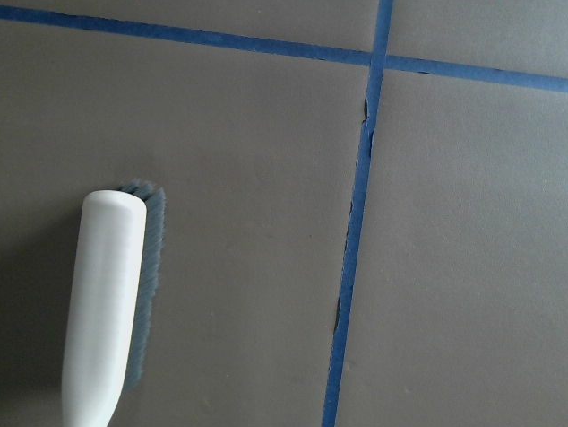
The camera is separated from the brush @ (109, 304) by 26.6 cm.
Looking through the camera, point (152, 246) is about 31.0 cm away.
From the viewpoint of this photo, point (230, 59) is 30.2 cm away.
